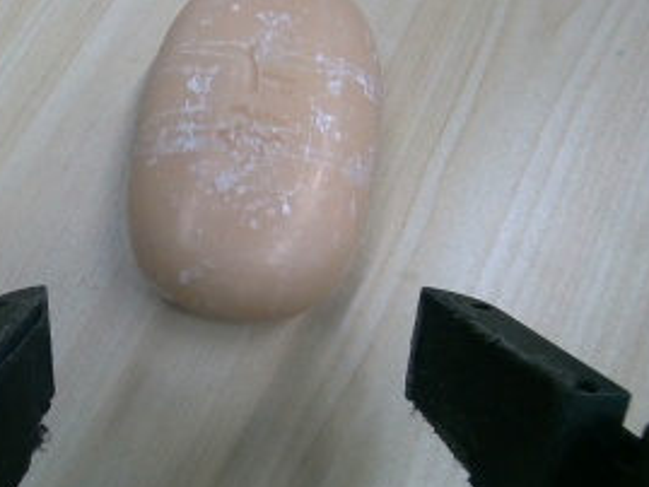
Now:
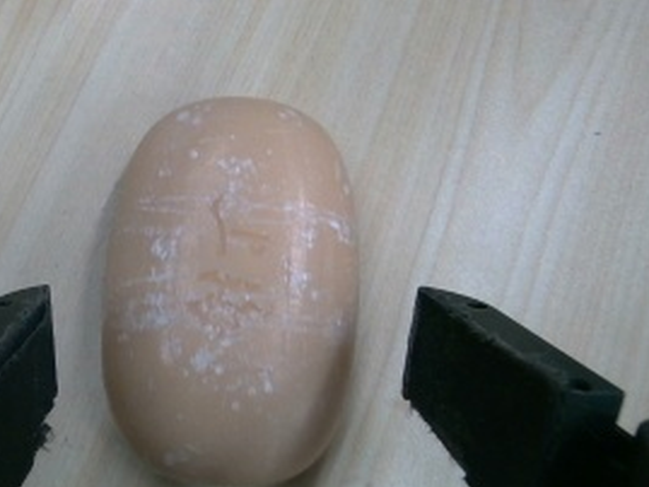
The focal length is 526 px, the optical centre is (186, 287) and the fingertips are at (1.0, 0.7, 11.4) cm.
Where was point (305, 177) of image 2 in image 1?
[338, 35]
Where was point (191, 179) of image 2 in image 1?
[231, 28]
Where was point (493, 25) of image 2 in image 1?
out of view
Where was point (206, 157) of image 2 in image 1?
[246, 11]
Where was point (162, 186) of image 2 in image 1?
[203, 33]
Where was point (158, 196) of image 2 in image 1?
[198, 41]
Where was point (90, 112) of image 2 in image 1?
out of view
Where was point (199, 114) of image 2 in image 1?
out of view
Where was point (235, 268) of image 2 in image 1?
[265, 104]
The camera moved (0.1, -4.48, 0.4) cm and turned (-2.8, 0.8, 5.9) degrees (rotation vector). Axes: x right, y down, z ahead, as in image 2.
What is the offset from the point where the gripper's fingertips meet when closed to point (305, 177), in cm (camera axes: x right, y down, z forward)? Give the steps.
Same point in image 1: (338, 35)
Lens distortion: small
With the camera's turn undone = (338, 35) rotated by (2.8, -0.8, -5.9) degrees = (305, -11)
Parallax in y = -11 − 177 = -188 px
Pixels from centre = -11 − 287 = -298 px
Depth = (focal length × move down − pixels from centre × move ahead) / parallax = (526 × (-4.48) − (-298) × 0.4) / (-188) = (-2356.48 − (-119.2)) / (-188) = -2237.28 / (-188) = 11.9 cm
Right of the camera = (x − centre x) × depth / focal length = (305 − 186) × 11.9 / 526 = 2.7 cm
Down from the camera = (y − centre y) × depth / focal length = (177 − 287) × 11.9 / 526 = -2.5 cm
From the fingertips = (right, down, depth) − fingertips = (2.7, -2.5, 11.9) − (1.0, 0.7, 11.4) = (1.7, -3.2, 0.5) cm
Would closing now pinch that exact spot? no
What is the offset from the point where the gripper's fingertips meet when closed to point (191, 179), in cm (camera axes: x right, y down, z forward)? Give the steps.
Same point in image 1: (231, 28)
Lens distortion: small
With the camera's turn undone = (231, 28) rotated by (2.8, -0.8, -5.9) degrees = (196, -7)
Parallax in y = -7 − 179 = -186 px
Pixels from centre = -7 − 287 = -294 px
Depth = (focal length × move down − pixels from centre × move ahead) / parallax = (526 × (-4.48) − (-294) × 0.4) / (-186) = (-2356.48 − (-117.6)) / (-186) = -2238.88 / (-186) = 12.0 cm
Right of the camera = (x − centre x) × depth / focal length = (191 − 186) × 12.0 / 526 = 0.1 cm
Down from the camera = (y − centre y) × depth / focal length = (179 − 287) × 12.0 / 526 = -2.5 cm
From the fingertips = (right, down, depth) − fingertips = (0.1, -2.5, 12.0) − (1.0, 0.7, 11.4) = (-0.9, -3.2, 0.6) cm
Would closing now pinch that exact spot? no
